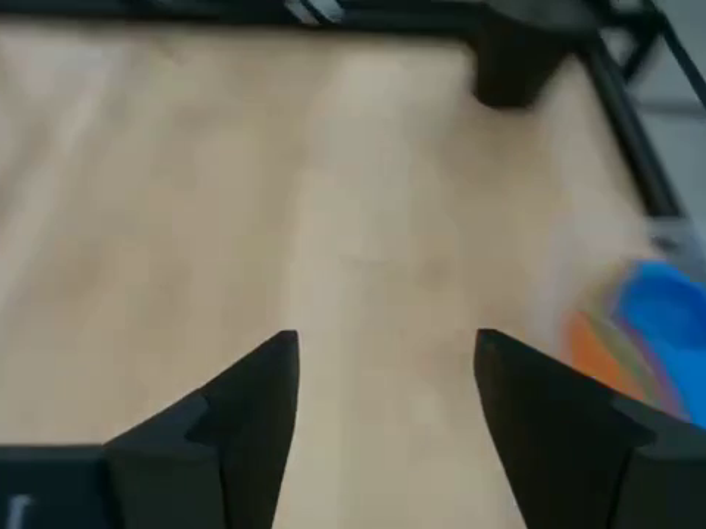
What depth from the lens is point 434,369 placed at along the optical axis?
1.038ft

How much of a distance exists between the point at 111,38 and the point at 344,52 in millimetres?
252

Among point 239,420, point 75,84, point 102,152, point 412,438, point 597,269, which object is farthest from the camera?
point 75,84

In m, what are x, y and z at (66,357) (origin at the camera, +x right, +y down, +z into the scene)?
(-0.190, 0.062, 0.308)

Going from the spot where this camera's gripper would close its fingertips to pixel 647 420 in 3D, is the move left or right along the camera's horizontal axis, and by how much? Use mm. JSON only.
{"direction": "right", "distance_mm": 33}

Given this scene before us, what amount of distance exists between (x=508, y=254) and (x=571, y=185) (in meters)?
0.099

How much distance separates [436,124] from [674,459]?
426mm

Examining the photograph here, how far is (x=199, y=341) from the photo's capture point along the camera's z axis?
31.9 cm

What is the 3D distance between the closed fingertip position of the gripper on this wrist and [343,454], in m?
0.199

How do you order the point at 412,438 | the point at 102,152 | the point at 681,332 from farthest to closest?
the point at 102,152 → the point at 412,438 → the point at 681,332

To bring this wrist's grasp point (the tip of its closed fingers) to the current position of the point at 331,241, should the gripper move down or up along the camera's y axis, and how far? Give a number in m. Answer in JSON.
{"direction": "up", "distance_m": 0.037}

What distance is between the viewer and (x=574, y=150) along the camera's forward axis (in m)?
0.435

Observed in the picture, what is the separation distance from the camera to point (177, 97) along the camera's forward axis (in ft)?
1.494

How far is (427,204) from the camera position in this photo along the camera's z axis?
1.292 feet

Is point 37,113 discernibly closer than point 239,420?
No

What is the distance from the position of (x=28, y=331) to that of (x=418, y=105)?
14.81 inches

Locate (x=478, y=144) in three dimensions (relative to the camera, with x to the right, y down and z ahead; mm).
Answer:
(113, -108, 435)

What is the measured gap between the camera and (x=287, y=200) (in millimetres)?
390

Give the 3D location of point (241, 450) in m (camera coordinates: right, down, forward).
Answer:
(-0.015, 0.026, 0.066)

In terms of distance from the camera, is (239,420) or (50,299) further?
(50,299)

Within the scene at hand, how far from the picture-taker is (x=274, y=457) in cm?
8.3

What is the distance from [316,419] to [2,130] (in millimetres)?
390

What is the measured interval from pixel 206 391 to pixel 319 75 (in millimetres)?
458

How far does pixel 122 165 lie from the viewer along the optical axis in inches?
15.93

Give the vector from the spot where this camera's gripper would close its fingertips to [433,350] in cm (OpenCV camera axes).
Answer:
(4.7, 3.9, 21.4)

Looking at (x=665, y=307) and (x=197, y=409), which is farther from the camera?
(x=665, y=307)

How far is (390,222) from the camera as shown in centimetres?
38.3
